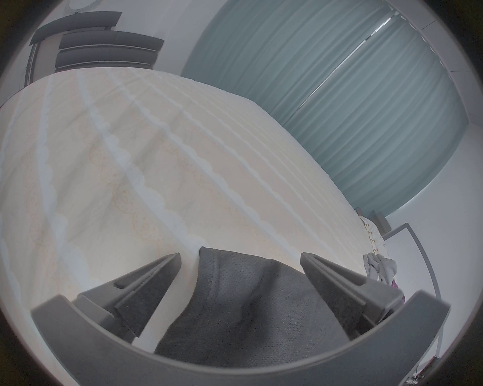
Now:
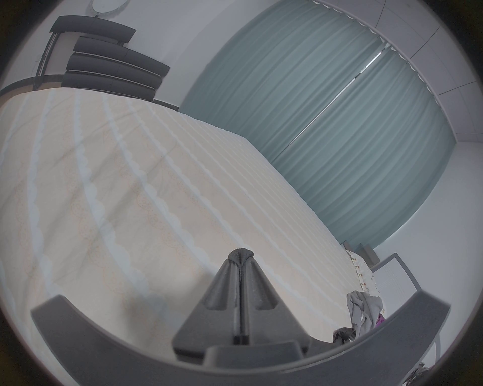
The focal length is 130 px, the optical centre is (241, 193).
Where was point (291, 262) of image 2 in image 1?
[315, 215]
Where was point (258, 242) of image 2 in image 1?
[285, 191]
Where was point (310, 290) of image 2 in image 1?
[334, 243]
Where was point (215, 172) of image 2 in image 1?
[234, 127]
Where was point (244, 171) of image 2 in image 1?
[260, 129]
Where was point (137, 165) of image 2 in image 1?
[157, 118]
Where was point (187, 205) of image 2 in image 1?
[214, 152]
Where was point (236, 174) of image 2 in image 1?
[253, 130]
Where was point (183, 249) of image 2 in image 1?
[218, 192]
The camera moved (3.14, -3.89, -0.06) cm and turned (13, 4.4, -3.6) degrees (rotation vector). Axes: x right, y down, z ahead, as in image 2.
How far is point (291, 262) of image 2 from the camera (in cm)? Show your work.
Same point in image 1: (315, 215)
Lens distortion: too large to triangulate
Estimated depth ≈ 27.2 cm
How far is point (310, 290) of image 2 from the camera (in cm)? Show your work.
Same point in image 1: (334, 243)
Lens distortion: too large to triangulate
Estimated depth ≈ 24.2 cm
